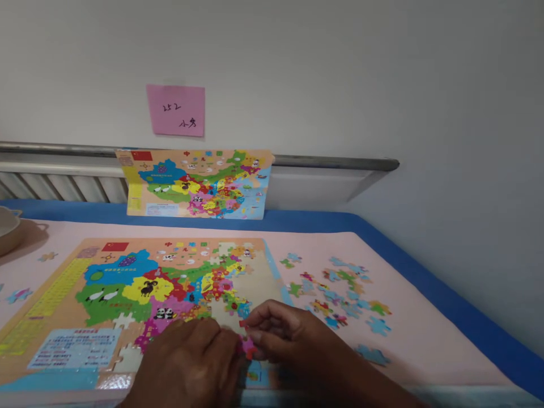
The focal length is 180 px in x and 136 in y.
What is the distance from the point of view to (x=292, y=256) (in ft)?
1.468

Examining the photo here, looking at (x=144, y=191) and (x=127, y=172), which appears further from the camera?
(x=144, y=191)

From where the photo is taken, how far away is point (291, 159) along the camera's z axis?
21.30 inches

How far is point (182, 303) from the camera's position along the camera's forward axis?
0.886 feet

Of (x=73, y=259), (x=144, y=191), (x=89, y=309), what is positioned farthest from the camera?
(x=144, y=191)

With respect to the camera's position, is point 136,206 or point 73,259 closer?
point 73,259

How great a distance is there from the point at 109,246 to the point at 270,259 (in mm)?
382

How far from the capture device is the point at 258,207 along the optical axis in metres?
0.565

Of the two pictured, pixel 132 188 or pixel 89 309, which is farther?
pixel 132 188

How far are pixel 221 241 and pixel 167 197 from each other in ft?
0.819

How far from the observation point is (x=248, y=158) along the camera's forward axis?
0.486m

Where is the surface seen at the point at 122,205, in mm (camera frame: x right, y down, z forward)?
(-503, 7, 496)

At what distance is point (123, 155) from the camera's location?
1.263 feet

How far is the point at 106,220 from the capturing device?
1.359 feet

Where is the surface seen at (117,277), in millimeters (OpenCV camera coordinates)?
(-288, 193, 271)

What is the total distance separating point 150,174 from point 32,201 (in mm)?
516

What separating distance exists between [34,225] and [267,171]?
2.271 ft

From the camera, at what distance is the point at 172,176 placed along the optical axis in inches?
18.27

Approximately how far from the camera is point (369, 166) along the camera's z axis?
2.000 ft

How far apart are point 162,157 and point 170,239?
0.949 ft

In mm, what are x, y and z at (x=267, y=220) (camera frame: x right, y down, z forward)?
(-15, 68, 584)

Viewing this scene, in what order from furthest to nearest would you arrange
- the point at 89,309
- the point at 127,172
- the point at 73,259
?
the point at 127,172
the point at 73,259
the point at 89,309

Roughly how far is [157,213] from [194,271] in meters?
0.283
